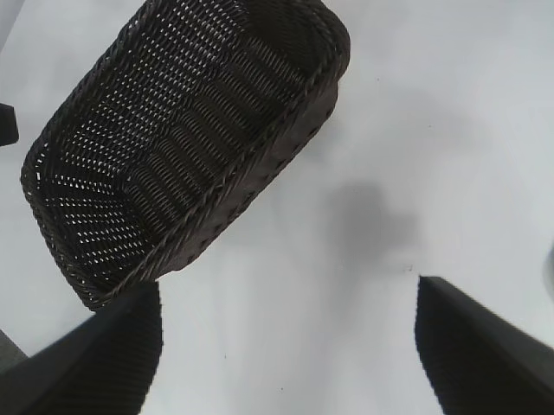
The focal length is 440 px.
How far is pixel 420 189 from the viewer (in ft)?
1.112

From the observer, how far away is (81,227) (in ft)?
1.239

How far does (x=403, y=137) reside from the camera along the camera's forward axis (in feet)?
1.163

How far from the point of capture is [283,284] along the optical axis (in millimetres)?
363

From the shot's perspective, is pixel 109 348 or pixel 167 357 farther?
pixel 167 357

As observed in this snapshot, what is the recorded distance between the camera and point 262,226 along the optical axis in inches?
15.12

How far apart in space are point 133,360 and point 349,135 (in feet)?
0.985

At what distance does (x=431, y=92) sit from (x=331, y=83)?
0.110m

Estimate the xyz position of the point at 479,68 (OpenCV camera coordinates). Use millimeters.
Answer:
(154, -100, 346)

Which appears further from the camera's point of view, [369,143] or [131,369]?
[369,143]

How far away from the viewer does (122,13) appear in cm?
53.5

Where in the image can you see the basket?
[233,187]

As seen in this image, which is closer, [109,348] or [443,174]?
[109,348]

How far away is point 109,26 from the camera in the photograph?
53.8cm

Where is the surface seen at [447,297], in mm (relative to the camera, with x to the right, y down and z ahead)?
(39, 23, 104)

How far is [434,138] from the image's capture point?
13.56 inches

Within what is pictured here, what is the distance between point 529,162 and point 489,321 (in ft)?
0.860

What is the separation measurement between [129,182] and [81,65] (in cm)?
19.6
